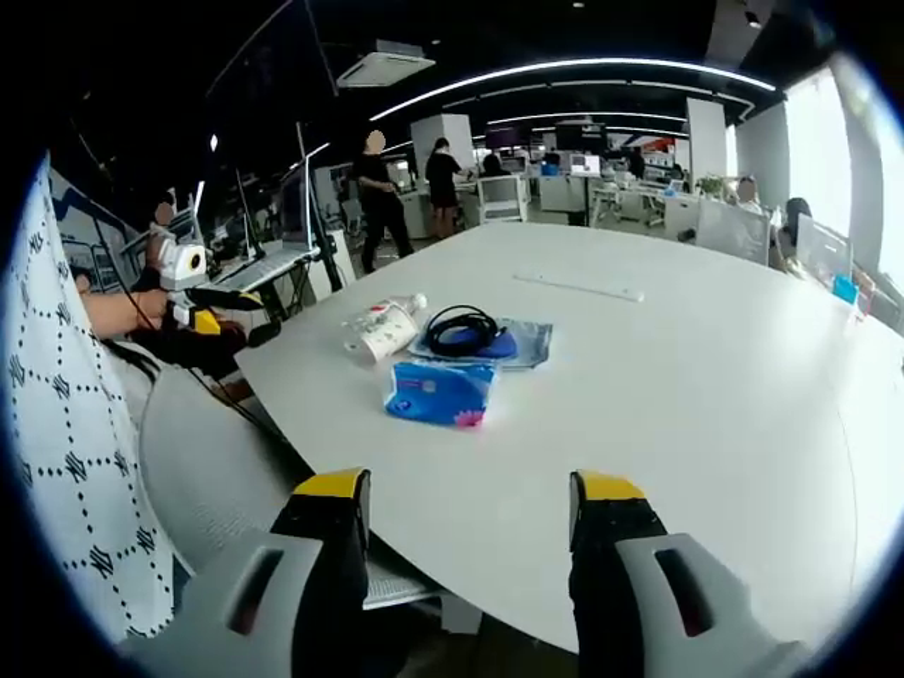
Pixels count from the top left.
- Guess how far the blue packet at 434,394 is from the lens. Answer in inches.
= 14.4
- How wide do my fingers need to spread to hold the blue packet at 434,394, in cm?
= 7.0
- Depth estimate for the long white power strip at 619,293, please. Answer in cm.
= 55.8
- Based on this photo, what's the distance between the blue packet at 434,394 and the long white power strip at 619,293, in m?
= 0.441
